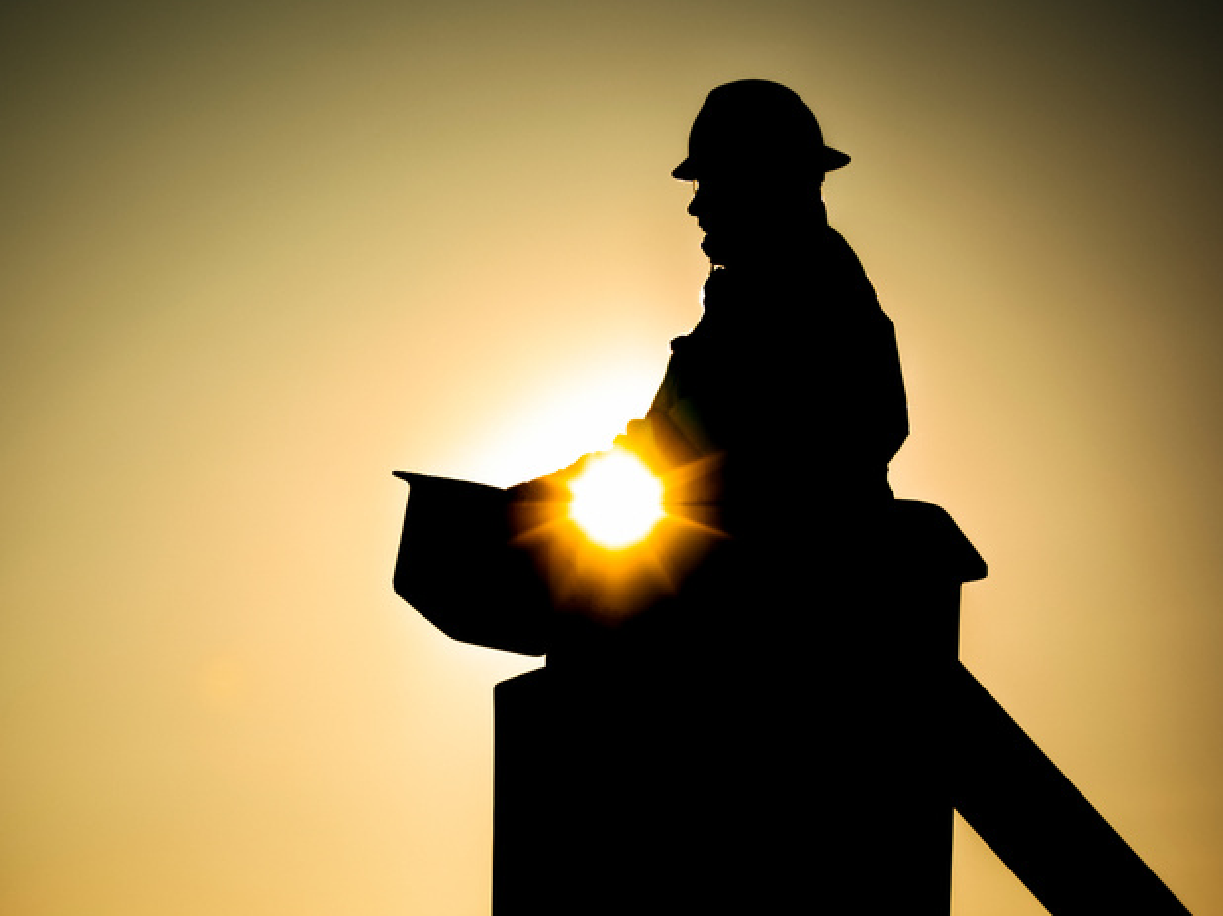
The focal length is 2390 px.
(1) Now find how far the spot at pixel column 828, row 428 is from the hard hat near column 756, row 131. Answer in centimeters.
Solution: Straight line: 56.0 centimeters.
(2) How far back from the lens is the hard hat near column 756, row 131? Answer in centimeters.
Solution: I'd estimate 411.1 centimeters.
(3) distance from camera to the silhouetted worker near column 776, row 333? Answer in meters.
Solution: The camera is 3.998 meters from the silhouetted worker near column 776, row 333.
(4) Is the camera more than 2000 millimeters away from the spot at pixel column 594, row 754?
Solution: yes
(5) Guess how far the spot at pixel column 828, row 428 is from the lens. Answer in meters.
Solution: 3.942 meters from the camera.
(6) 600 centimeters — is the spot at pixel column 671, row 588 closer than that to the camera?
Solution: yes
